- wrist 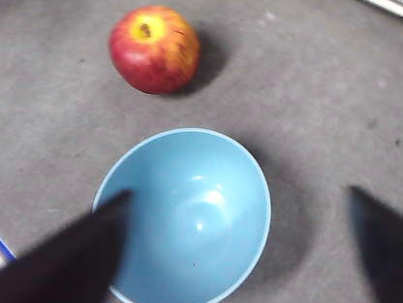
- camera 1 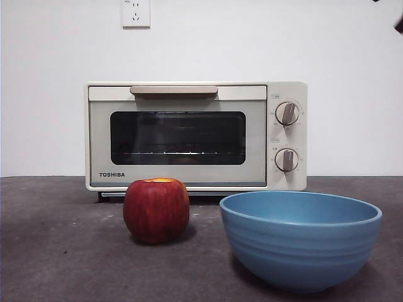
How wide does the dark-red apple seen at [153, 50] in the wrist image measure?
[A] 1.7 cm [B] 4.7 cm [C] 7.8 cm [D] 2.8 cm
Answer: [C]
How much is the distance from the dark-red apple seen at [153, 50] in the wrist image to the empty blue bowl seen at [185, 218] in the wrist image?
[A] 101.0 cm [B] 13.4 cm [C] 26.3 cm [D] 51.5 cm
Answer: [B]
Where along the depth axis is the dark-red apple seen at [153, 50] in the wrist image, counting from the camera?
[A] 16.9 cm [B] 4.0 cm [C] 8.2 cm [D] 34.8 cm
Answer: [D]
